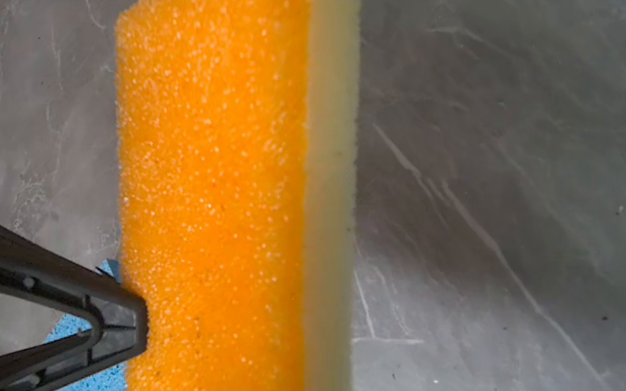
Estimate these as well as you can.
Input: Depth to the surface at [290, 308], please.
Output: approximately 3.9 inches
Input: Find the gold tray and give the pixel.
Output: gold tray not found
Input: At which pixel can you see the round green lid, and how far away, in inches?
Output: round green lid not found
